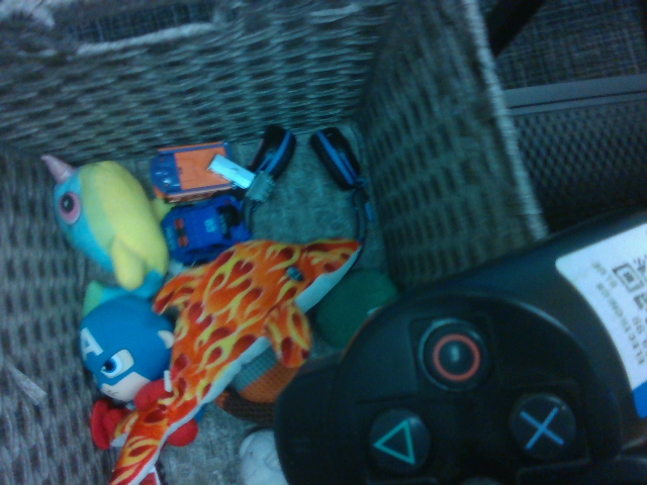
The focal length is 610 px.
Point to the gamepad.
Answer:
[476,374]

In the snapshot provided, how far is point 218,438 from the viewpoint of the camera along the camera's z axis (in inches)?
13.05

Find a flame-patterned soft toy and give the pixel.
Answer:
(238, 323)
